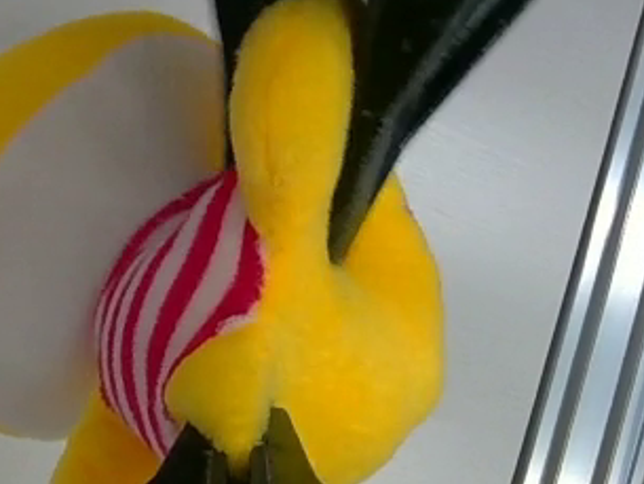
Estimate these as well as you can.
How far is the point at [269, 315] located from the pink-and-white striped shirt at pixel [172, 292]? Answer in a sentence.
The point at [269, 315] and the pink-and-white striped shirt at pixel [172, 292] sit about 2 cm from each other.
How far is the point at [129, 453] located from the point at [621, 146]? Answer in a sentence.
The point at [129, 453] and the point at [621, 146] sit about 40 cm from each other.
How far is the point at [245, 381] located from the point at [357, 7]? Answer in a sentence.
The point at [245, 381] and the point at [357, 7] sit about 6 cm from each other.
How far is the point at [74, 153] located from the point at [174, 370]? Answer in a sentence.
The point at [74, 153] and the point at [174, 370] sit about 7 cm from each other.
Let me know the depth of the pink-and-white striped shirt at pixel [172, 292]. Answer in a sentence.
The pink-and-white striped shirt at pixel [172, 292] lies at roughly 15 cm from the camera.
